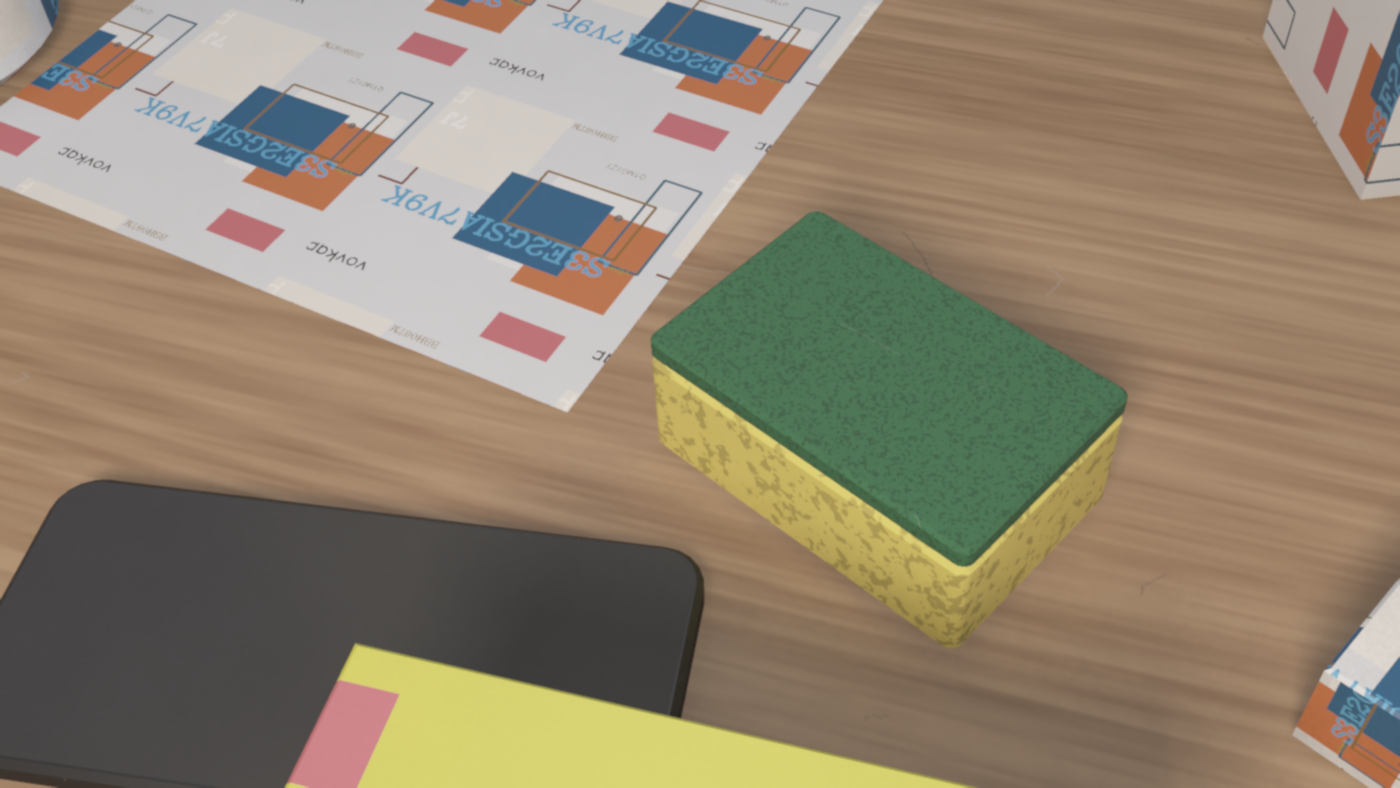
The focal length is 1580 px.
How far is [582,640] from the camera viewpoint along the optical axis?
32.6 centimetres

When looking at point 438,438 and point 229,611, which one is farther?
point 438,438

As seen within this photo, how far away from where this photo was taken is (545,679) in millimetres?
320

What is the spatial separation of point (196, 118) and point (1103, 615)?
289mm

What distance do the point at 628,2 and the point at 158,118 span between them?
0.470 ft

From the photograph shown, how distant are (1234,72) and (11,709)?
0.357 m

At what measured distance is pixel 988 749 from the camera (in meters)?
0.315

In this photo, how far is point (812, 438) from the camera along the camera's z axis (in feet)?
1.059

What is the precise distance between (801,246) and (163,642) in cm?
16.2

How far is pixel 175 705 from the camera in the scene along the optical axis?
319mm

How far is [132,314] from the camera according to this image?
404 millimetres

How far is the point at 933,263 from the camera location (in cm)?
40.7

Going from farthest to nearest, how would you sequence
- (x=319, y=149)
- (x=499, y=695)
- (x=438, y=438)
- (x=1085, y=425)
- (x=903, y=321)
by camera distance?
(x=319, y=149) → (x=438, y=438) → (x=903, y=321) → (x=1085, y=425) → (x=499, y=695)

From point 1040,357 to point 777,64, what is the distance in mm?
163

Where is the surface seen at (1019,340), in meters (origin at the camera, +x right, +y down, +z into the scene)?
(0.068, -0.011, 0.339)

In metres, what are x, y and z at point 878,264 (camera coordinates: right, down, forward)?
(0.040, -0.029, 0.355)

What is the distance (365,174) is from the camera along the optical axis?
43.7 centimetres

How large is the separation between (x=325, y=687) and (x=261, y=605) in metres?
0.026

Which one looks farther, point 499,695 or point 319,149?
point 319,149

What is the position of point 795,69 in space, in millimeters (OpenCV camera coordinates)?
(28, -94, 461)

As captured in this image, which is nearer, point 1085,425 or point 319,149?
point 1085,425

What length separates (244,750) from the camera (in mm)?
312

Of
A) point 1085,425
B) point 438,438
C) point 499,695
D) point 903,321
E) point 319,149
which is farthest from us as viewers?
point 319,149
